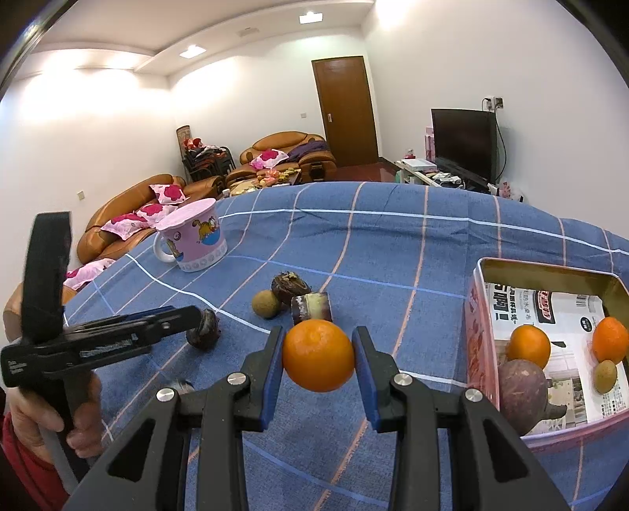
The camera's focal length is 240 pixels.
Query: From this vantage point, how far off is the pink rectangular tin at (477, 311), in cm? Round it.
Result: 14
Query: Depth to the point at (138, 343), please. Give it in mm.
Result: 112
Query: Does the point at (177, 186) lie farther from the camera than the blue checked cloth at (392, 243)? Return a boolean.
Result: True
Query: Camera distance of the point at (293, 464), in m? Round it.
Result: 0.11
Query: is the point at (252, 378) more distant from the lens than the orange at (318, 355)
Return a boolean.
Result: False
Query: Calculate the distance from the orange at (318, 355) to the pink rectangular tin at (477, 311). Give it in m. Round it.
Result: 0.12
